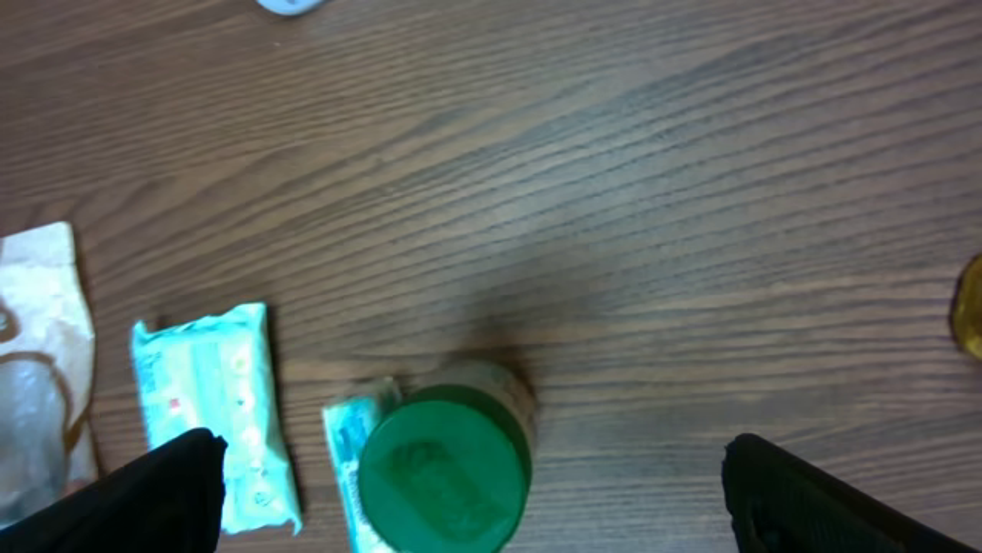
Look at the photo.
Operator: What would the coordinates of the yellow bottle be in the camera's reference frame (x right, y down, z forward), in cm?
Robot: (22.4, 1.8, 22.9)
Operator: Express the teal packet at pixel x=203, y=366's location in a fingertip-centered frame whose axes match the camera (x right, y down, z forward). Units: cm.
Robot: (-15.1, 1.4, 16.8)
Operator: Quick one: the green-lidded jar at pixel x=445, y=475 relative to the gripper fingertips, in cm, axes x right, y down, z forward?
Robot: (-1.5, 4.0, 9.0)
